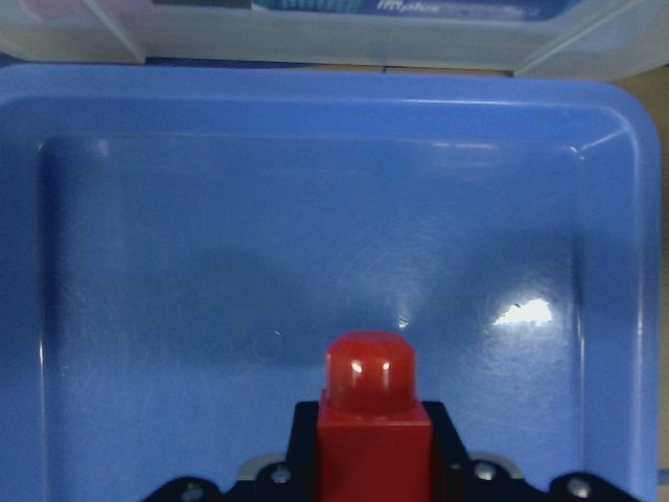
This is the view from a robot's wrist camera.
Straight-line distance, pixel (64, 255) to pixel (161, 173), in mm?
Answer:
62 mm.
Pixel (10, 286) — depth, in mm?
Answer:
223 mm.
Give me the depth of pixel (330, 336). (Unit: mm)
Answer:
253 mm.
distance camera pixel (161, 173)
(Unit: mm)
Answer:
243 mm.
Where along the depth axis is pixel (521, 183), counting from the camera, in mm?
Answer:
263 mm.
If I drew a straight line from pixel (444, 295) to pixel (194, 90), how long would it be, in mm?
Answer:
159 mm.
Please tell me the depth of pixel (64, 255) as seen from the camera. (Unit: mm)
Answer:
239 mm.
